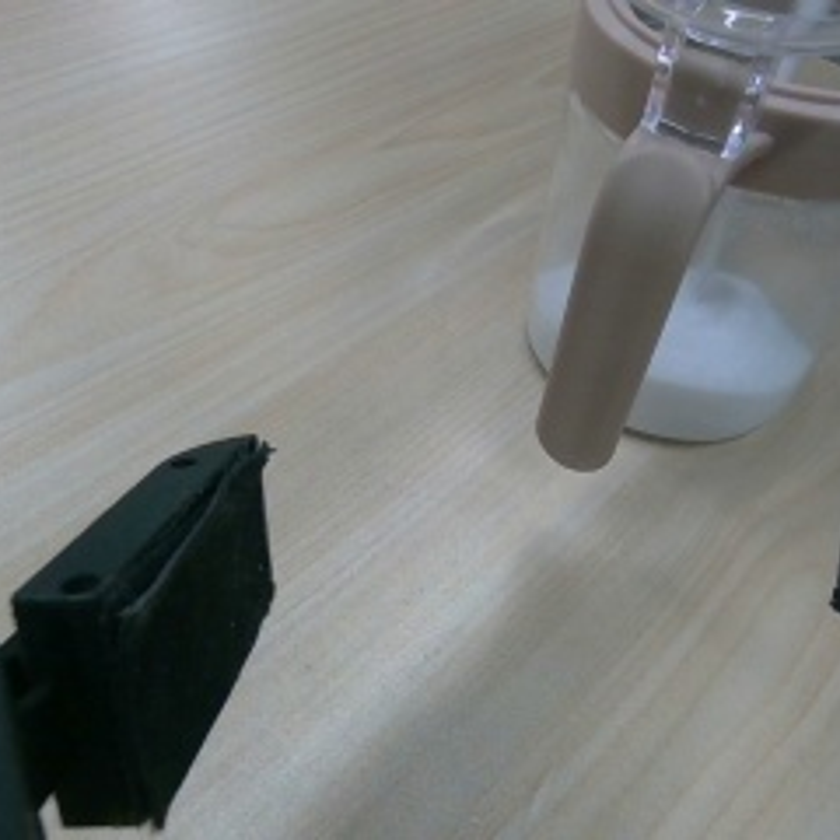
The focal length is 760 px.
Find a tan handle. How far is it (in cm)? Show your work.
Location: (663, 183)
Edges: (574, 271), (666, 314)
Span in pixels = √((666 - 574)² + (314 - 271)²) = 102 px
True span ≈ 1.7 cm
Depth = focal length · true span / span in pixels = 760 · 1.7 / 102 = 12.7 cm
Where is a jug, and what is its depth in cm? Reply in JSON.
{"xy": [789, 106], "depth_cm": 12.6}
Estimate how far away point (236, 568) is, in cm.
8.7
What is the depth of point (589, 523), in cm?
18.0
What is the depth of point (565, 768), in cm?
14.4
